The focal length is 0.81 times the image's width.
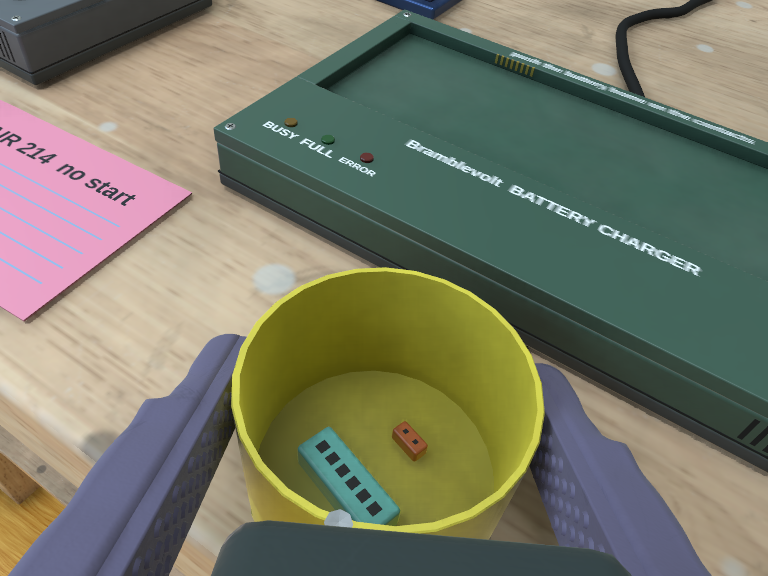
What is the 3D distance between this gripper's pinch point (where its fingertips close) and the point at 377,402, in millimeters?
19

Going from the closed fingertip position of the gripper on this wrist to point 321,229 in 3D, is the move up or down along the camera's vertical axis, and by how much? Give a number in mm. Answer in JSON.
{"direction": "up", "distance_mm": 45}

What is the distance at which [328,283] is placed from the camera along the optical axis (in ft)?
0.513

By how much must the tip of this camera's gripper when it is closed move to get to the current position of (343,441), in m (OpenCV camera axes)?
(-0.011, 0.019, 0.007)

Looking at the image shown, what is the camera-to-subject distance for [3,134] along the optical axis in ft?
0.837

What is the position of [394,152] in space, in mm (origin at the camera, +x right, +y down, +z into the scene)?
(4, -49, 225)

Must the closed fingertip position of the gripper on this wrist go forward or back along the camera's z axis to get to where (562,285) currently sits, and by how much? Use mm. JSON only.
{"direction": "forward", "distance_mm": 20}

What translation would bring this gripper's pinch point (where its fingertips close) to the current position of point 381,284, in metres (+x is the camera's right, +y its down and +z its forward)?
(-0.001, -0.025, -0.005)

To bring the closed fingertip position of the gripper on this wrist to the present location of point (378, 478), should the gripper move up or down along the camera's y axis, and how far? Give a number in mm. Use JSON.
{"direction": "down", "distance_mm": 27}

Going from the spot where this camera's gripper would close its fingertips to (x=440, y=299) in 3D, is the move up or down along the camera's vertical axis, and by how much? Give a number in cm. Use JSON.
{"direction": "up", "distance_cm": 2.1}

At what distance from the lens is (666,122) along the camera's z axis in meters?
0.259

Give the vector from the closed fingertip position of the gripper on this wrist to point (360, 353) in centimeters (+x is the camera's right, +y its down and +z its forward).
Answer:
(-0.7, -0.5, 1.7)

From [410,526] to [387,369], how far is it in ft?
0.253

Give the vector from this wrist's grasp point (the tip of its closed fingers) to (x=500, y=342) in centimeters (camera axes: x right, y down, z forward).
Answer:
(2.8, -1.1, -1.3)

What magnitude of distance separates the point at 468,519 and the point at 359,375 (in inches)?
3.05

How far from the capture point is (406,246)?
8.15 inches

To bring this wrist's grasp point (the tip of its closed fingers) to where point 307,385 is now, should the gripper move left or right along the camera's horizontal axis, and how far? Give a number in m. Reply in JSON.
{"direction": "left", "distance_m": 0.023}

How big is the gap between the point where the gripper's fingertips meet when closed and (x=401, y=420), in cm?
2.0

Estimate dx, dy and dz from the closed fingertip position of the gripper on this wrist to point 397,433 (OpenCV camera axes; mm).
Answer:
(3, 16, 5)

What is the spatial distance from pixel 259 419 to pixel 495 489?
0.214 feet
